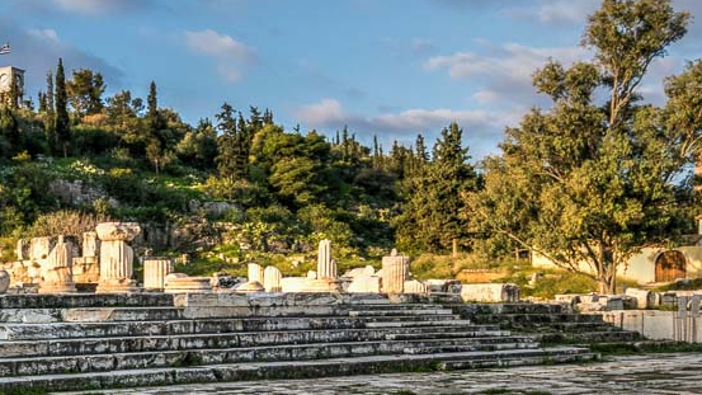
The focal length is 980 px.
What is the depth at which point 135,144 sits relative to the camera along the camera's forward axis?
64.6 metres

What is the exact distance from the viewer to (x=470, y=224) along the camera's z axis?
132ft

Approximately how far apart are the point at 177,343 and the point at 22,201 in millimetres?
39185

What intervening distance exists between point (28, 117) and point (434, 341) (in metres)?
58.7

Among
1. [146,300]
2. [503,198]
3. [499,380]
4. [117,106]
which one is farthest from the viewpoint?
[117,106]

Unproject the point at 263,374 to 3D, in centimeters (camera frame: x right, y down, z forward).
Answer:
(-109, 216, 1215)

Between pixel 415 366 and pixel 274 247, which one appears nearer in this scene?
pixel 415 366

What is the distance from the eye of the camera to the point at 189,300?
13937 millimetres

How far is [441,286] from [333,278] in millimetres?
2398

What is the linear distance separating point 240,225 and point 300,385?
39856 millimetres

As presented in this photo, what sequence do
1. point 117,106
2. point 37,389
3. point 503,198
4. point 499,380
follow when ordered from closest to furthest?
point 37,389 → point 499,380 → point 503,198 → point 117,106

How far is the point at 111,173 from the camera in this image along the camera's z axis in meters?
54.5

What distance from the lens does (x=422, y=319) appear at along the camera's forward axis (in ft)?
54.6

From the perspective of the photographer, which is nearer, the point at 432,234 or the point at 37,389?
the point at 37,389

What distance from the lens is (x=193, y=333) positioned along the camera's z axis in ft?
43.3

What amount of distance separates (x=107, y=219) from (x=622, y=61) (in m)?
25.0

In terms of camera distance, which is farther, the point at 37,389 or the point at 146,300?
the point at 146,300

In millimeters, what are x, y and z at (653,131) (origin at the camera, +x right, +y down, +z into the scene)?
(11061, -2504, 37844)

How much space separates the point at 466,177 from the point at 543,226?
16.8m

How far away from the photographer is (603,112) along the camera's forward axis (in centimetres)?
3973

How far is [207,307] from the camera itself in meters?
14.0

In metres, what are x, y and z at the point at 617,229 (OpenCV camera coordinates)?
(8.07, 0.92, 31.46)

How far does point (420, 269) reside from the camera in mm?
41445
